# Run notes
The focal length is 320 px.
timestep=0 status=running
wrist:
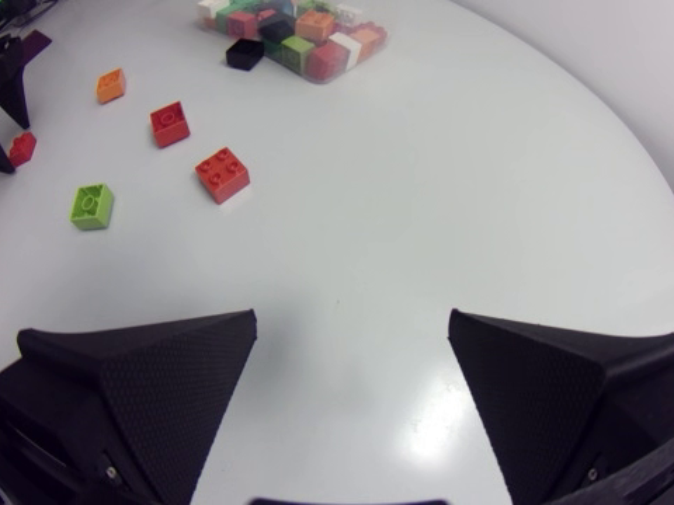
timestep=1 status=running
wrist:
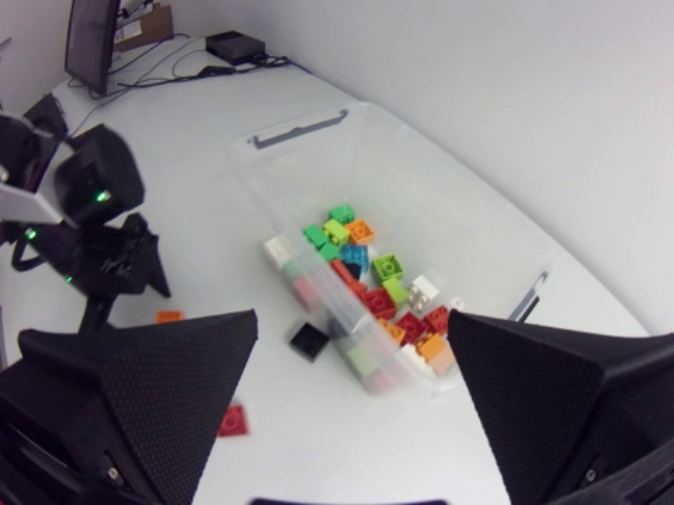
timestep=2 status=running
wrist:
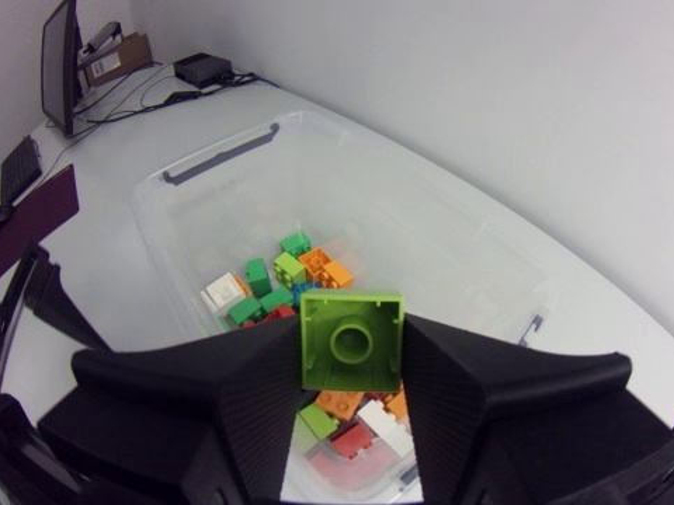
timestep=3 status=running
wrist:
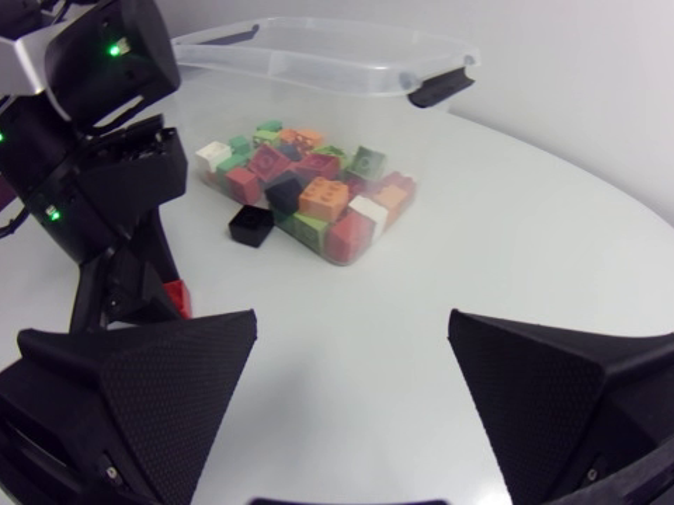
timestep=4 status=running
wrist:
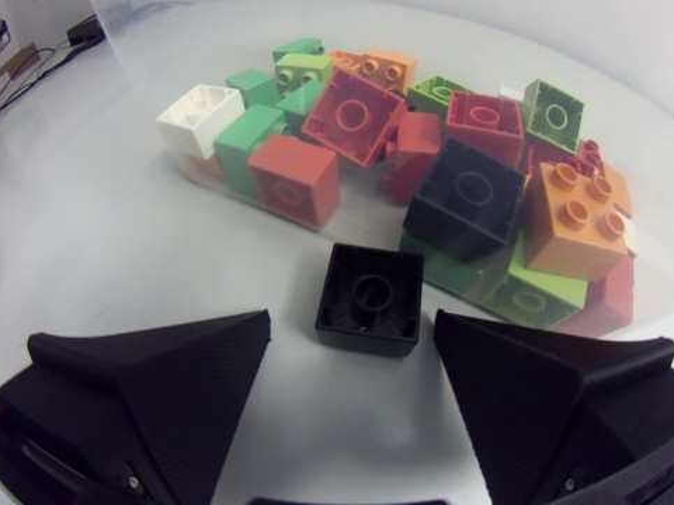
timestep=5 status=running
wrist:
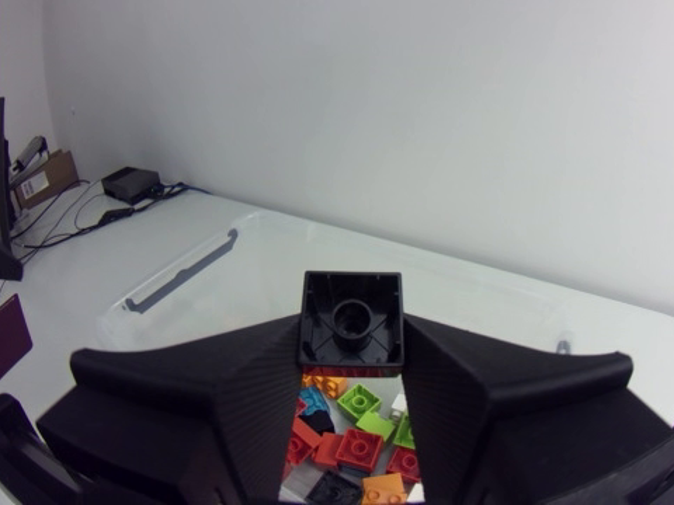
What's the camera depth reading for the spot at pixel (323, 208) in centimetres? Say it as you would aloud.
sixty-two centimetres
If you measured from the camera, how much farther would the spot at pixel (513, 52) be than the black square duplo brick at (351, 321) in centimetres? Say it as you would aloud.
twenty-one centimetres
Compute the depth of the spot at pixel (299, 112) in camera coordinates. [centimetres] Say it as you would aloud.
fifty-three centimetres
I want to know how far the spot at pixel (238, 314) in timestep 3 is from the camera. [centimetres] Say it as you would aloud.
nine centimetres
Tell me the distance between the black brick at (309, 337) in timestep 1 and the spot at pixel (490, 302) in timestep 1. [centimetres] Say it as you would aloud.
twenty centimetres
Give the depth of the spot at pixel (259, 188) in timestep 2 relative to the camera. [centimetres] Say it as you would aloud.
thirty-one centimetres
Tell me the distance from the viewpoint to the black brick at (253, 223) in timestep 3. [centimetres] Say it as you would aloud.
twenty-nine centimetres
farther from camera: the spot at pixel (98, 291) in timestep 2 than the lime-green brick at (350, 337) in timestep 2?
yes
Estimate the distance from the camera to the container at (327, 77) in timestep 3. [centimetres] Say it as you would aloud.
fourteen centimetres
